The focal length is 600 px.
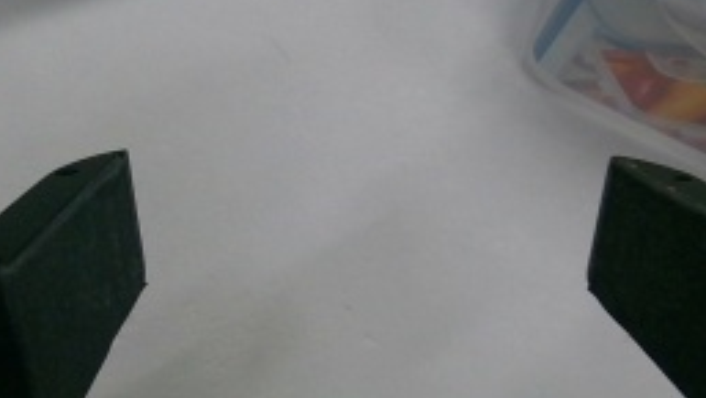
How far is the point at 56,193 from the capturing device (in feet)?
0.275

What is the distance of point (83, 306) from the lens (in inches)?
3.29

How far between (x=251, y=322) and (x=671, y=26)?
0.144m

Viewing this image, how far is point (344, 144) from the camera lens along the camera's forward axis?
0.182m

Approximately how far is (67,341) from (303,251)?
0.085 m

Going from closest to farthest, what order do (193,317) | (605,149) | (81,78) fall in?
(193,317) → (81,78) → (605,149)

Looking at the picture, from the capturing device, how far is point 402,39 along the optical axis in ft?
0.691

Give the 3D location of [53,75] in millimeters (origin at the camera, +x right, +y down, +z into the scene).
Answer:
(-87, -36, 170)

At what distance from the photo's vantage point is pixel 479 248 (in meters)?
0.173

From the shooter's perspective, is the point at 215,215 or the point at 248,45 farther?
the point at 248,45

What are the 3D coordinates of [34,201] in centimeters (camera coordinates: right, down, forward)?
(-4.5, 0.0, 8.2)

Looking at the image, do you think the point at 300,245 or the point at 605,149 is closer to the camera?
the point at 300,245

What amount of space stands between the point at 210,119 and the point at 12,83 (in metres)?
0.056

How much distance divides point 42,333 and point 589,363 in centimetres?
13.8

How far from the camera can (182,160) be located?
16.5 centimetres

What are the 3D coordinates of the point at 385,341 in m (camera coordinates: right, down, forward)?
(0.008, 0.036, 0.152)

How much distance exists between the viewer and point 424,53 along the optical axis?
20.9cm

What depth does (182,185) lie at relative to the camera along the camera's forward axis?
16.1 cm

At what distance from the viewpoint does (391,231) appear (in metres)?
0.169

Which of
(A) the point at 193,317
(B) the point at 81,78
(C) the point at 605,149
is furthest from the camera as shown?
(C) the point at 605,149

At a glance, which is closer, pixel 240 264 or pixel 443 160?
pixel 240 264

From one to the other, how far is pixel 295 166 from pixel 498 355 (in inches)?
3.00

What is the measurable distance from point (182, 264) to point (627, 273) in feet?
0.335
